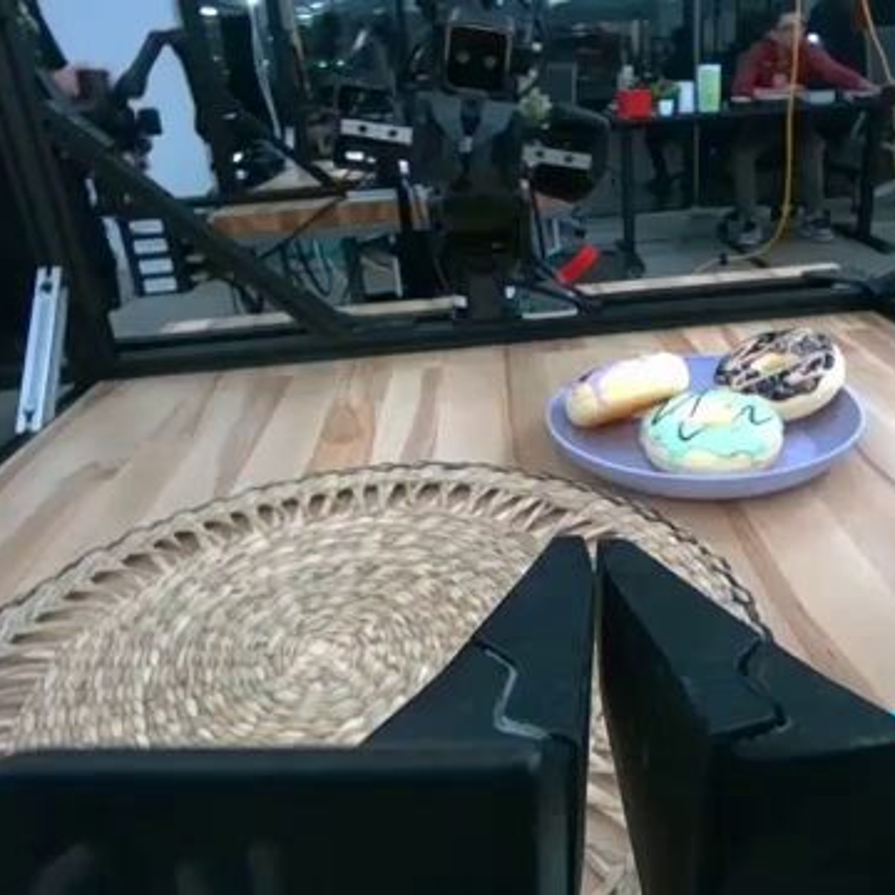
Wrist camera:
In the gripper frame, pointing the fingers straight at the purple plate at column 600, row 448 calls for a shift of 3.2 cm right and 12.2 cm down.
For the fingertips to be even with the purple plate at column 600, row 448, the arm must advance 38.0 cm.
